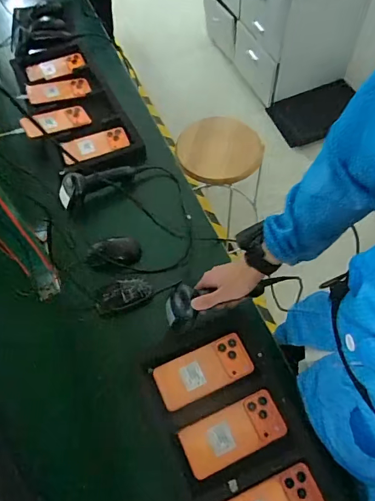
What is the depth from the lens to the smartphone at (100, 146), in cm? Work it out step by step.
Edges: (62, 154), (127, 136)
Actual size across the view ~ 17.2 cm
Apparent size = sqrt((127 - 62)**2 + (154 - 136)**2) = 67 px
Focal length ~ 400 px
Depth = focal length * actual size / apparent size = 400 * 17.2 / 67 = 102.7 cm
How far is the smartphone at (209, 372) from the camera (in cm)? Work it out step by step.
Edges: (159, 392), (247, 351)
Actual size across the view ~ 16.9 cm
Apparent size = sqrt((247 - 159)**2 + (392 - 351)**2) = 97 px
Depth = focal length * actual size / apparent size = 400 * 16.9 / 97 = 69.7 cm
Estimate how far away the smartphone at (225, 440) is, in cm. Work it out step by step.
Edges: (186, 457), (278, 411)
Actual size across the view ~ 16.7 cm
Apparent size = sqrt((278 - 186)**2 + (457 - 411)**2) = 103 px
Depth = focal length * actual size / apparent size = 400 * 16.7 / 103 = 64.9 cm
